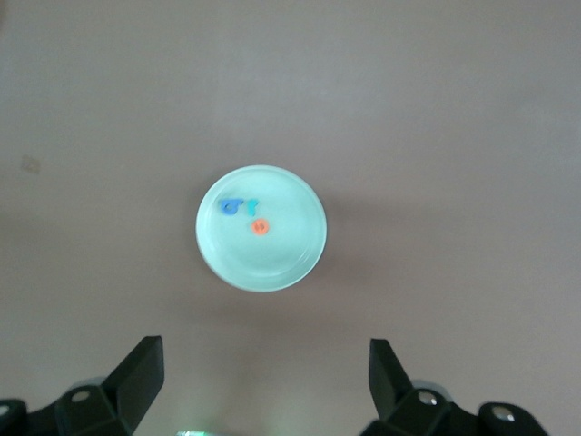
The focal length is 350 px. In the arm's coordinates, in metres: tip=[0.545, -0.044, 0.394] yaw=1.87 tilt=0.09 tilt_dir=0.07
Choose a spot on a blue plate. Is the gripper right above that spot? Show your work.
Blue plate: pixel (260, 222)
Spot straight below the gripper: (288, 205)
Offset right in the image ≈ -0.044 m
Offset up in the image ≈ -0.027 m
Image right, in the arm's axes = (cos(yaw), sin(yaw)) = (cos(1.87), sin(1.87)) = (-0.295, 0.956)
Image up, in the arm's axes = (-sin(yaw), cos(yaw)) = (-0.956, -0.295)
Move = offset right × image right + offset up × image up = -0.044 × (-0.295, 0.956) + (-0.027) × (-0.956, -0.295) = (0.039, -0.034) m
Goal = tip + move = (0.545, -0.044) + (0.039, -0.034) = (0.584, -0.078) m
Length of the move = √(0.039² + (-0.034)²) = 0.052 m
Lined up (within 0.02 m)? 0.052 ≥ 0.02, so no
